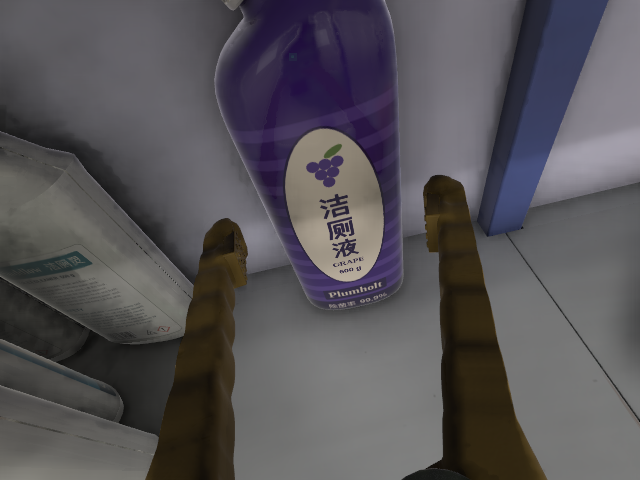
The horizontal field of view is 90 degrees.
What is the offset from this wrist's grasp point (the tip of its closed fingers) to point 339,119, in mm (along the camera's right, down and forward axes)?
(3, -40, -35)

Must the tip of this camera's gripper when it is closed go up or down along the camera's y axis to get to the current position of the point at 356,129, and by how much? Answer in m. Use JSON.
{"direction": "up", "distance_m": 0.038}

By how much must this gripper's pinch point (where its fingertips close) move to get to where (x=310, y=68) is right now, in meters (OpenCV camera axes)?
(-0.009, -0.054, -0.051)

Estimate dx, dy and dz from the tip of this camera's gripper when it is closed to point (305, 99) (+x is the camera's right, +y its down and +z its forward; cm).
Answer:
(-1.2, -4.5, -4.3)

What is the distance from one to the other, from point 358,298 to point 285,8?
0.626ft

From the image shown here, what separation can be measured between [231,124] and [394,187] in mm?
92

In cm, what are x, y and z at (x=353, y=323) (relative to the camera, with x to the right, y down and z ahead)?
(2.7, 6.7, 25.5)

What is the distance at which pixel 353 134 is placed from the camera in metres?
0.144

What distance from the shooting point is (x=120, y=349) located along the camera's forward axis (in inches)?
11.26

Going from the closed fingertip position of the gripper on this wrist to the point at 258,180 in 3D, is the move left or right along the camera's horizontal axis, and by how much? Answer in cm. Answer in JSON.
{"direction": "left", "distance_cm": 3.8}

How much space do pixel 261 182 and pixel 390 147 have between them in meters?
0.068

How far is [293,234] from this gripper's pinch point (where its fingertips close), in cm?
3.0

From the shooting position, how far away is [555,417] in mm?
190

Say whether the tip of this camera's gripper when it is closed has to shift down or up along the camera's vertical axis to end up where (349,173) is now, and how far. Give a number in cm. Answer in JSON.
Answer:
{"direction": "up", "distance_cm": 2.1}

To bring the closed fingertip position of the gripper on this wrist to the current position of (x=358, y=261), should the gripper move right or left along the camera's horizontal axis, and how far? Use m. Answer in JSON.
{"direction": "right", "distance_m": 0.020}

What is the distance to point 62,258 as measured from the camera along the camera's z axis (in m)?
0.188

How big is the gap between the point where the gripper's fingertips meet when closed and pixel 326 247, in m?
0.031

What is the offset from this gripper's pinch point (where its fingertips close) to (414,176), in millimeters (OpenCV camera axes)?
(67, -37, 74)

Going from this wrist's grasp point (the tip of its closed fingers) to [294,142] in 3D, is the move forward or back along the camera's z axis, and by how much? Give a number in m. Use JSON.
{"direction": "back", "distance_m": 0.030}

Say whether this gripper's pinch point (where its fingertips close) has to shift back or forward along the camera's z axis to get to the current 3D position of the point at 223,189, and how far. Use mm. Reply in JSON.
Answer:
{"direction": "forward", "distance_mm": 61}
